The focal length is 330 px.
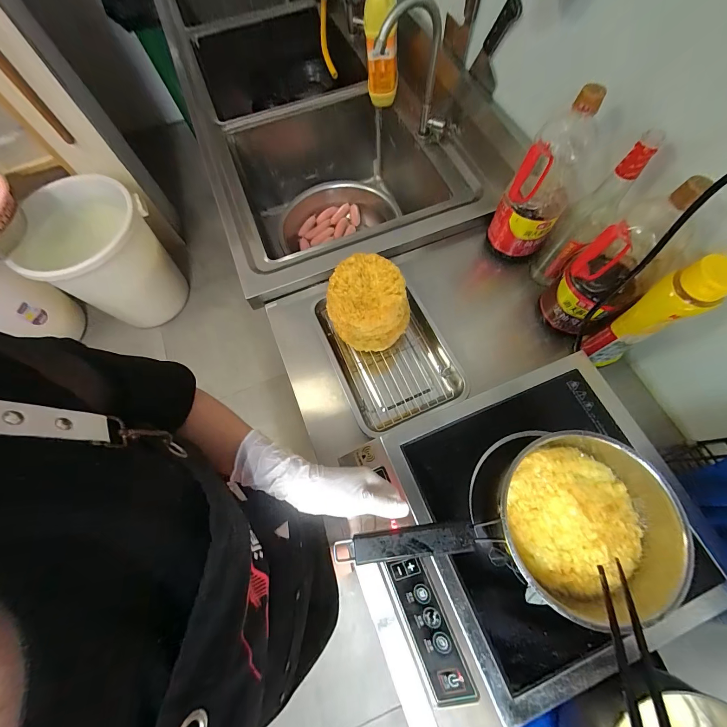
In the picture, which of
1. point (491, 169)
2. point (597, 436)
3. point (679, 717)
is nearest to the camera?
point (597, 436)

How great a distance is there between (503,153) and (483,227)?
0.29 m

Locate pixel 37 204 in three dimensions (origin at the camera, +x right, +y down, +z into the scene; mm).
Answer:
(-1228, -599, 1227)

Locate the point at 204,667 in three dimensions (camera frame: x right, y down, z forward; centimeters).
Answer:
(-10.3, 19.7, 21.1)

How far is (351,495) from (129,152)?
167.1 cm

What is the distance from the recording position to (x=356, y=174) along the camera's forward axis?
3.806ft

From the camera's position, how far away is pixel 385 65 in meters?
0.77

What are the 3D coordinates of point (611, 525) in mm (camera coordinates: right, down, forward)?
(282, 185, 371)

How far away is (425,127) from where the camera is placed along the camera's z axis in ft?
2.72

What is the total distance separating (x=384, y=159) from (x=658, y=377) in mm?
1000

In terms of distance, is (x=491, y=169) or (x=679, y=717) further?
(x=491, y=169)

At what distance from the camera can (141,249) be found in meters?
1.30

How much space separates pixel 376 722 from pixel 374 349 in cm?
120.5

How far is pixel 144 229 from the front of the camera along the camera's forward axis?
50.44 inches

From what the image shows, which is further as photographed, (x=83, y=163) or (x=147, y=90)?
(x=147, y=90)

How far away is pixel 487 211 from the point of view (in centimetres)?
72.4

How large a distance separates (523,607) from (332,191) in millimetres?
1115

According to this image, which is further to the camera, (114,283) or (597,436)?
(114,283)

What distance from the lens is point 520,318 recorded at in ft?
2.36

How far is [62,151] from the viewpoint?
1.18 m

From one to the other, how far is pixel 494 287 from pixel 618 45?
0.43 meters

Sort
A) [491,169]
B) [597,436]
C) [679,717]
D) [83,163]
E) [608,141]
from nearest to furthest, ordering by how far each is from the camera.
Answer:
1. [597,436]
2. [679,717]
3. [608,141]
4. [491,169]
5. [83,163]

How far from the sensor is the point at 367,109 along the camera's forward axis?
38.67 inches
